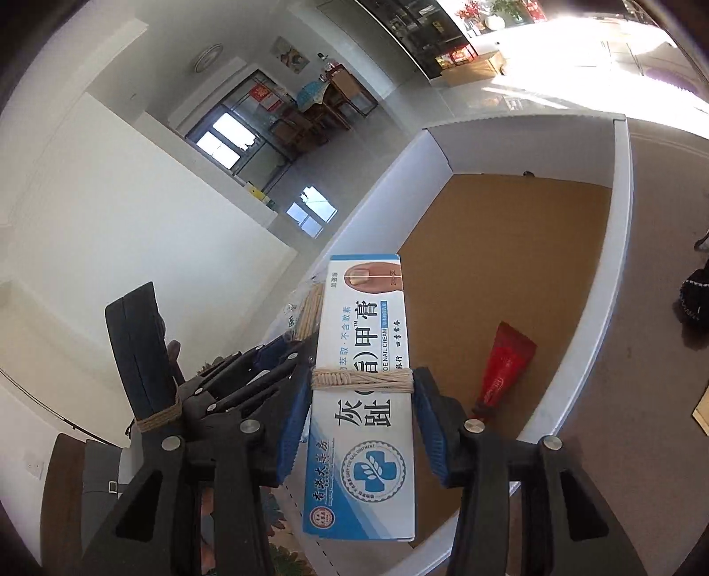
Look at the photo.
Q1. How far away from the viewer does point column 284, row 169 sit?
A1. 4.47 m

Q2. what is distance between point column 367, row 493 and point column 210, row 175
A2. 3.31 m

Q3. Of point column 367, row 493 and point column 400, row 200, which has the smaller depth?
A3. point column 367, row 493

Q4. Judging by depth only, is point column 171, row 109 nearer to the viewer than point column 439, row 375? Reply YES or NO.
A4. NO

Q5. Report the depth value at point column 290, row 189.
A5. 3.55 m

